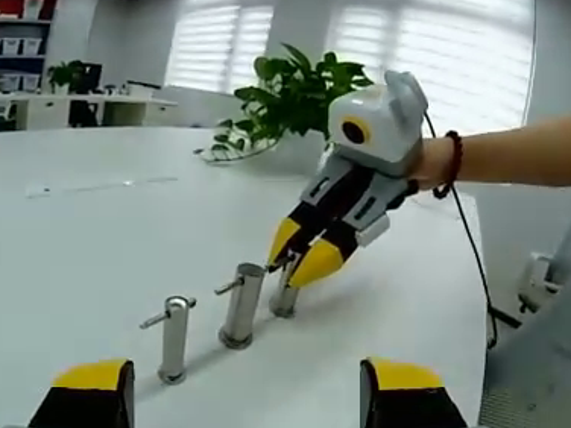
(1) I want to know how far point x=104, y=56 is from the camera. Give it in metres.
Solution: 4.16 m.
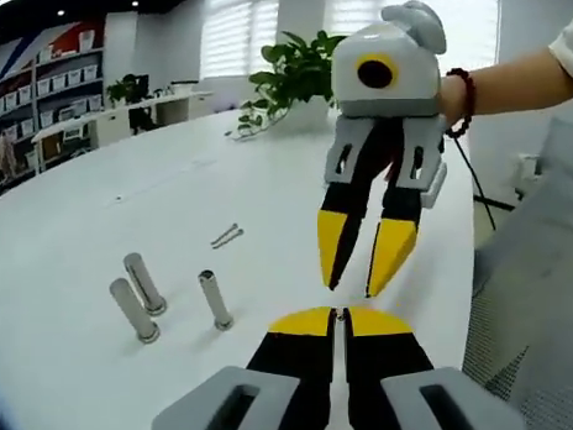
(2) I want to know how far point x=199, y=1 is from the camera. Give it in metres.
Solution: 3.23 m.
